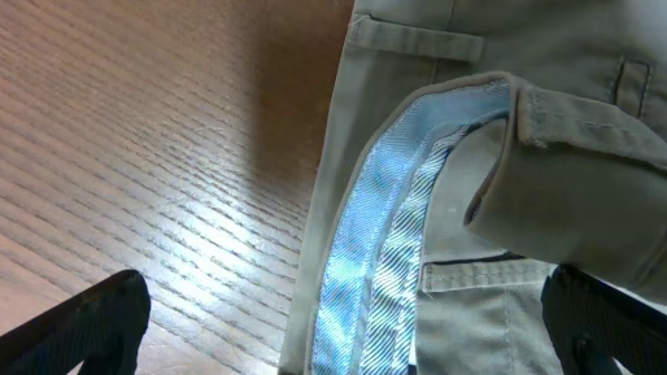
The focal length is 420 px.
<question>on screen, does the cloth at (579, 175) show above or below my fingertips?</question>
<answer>above</answer>
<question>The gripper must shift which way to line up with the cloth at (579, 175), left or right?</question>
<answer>right</answer>
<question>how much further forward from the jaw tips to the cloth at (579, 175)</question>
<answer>~11 millimetres</answer>
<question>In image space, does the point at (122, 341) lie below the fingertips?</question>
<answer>yes</answer>
